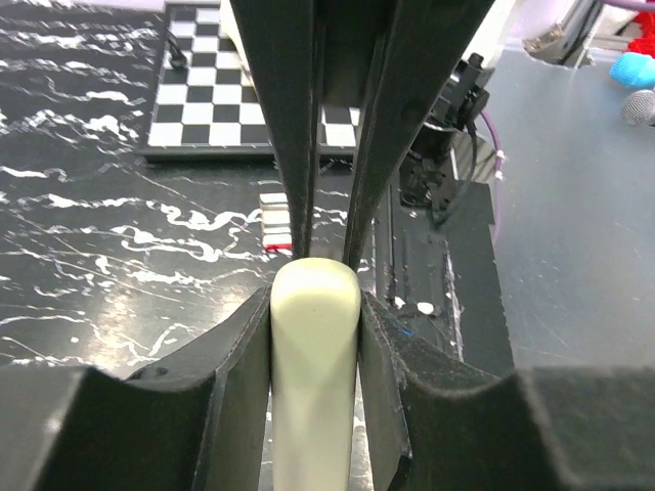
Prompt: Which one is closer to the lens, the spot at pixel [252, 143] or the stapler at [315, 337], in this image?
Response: The stapler at [315, 337].

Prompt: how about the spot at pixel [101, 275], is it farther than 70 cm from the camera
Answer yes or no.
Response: No.

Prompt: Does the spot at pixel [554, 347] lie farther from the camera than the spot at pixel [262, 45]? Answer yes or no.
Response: Yes.

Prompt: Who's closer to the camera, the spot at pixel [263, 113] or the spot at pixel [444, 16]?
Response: The spot at pixel [444, 16].

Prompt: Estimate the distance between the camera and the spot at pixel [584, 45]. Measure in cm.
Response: 65.1 cm.

